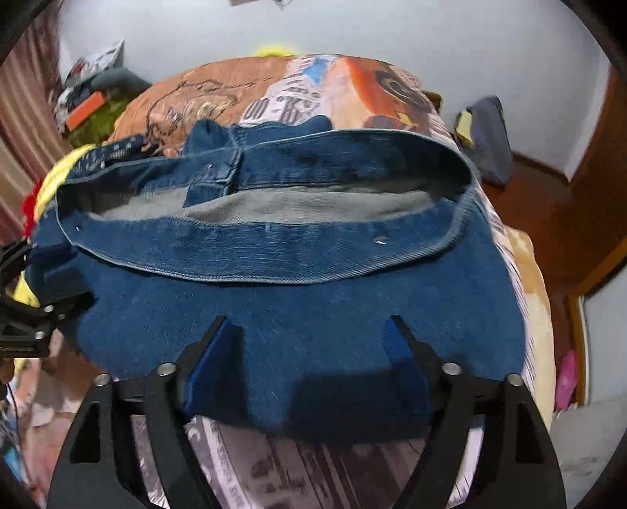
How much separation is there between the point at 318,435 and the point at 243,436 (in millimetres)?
49

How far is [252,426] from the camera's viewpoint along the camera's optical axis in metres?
0.099

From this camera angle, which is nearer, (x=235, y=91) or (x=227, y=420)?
(x=227, y=420)

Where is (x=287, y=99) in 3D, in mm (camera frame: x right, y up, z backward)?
(-31, 265, -335)

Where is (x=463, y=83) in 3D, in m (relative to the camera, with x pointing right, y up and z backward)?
(0.833, 0.933, -0.811)

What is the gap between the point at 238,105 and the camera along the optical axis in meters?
0.405

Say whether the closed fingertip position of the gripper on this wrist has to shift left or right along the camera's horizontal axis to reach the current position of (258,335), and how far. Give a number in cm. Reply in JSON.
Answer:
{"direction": "left", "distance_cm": 2.7}

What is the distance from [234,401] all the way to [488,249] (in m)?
0.185

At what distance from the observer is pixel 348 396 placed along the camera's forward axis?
10.2 centimetres

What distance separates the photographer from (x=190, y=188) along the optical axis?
0.203 m

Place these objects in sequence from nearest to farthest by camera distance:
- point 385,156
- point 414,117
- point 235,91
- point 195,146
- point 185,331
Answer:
1. point 185,331
2. point 385,156
3. point 195,146
4. point 414,117
5. point 235,91

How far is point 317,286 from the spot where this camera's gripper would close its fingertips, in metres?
0.024

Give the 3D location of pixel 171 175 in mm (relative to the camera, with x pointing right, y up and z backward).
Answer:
(-140, 88, -211)

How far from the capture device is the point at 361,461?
0.325 ft

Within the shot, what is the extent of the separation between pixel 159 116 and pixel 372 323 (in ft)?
1.889

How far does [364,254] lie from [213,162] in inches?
6.42

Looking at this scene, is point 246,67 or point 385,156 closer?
point 385,156

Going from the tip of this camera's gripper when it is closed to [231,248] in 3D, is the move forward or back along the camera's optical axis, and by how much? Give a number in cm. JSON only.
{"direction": "forward", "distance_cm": 2.4}

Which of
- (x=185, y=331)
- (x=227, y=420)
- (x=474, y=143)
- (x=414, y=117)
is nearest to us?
(x=227, y=420)

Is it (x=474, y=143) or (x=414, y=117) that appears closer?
(x=414, y=117)

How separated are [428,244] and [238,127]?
0.254 meters

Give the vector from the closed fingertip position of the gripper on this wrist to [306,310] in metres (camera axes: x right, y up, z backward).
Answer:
(-0.001, 0.009, -0.003)

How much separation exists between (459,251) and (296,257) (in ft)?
0.355

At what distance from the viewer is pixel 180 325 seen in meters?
0.125

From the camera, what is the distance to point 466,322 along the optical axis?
0.369ft

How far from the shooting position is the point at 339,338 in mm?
120

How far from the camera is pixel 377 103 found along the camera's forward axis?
0.372 m
